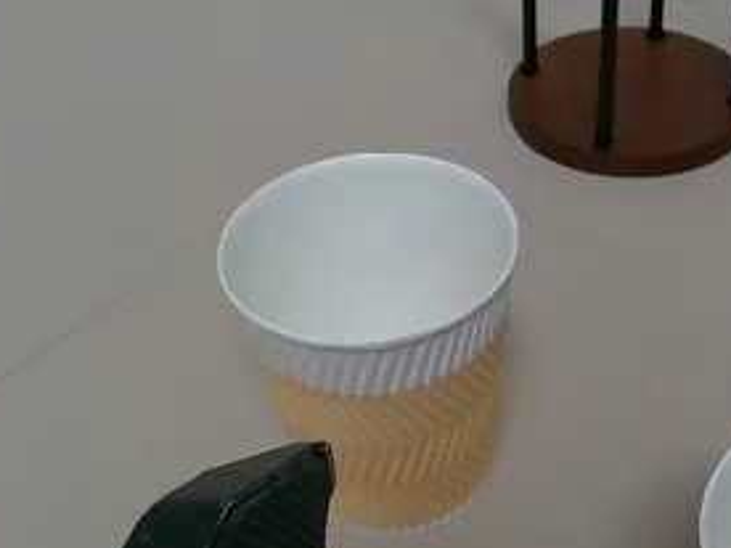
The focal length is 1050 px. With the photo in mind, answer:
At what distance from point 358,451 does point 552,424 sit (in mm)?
79

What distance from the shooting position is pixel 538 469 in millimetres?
291

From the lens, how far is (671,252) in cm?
35.3

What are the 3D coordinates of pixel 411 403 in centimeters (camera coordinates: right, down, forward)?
(1.1, 2.9, 23.6)

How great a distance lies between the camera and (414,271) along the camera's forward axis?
271 millimetres

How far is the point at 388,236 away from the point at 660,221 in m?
0.138

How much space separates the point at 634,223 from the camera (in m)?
0.368

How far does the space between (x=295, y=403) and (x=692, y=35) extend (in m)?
0.283

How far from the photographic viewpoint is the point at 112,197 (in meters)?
0.409

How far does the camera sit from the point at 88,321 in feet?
1.178

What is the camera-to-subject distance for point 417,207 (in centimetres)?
26.7

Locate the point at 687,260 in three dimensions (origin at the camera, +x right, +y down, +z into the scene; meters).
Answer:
(0.111, -0.005, 0.350)

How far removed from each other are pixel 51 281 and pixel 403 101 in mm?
157

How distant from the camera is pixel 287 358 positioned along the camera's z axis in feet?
0.760

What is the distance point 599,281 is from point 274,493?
0.274 m

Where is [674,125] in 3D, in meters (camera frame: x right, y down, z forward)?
(0.118, -0.057, 0.392)

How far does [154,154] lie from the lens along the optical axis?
426 mm
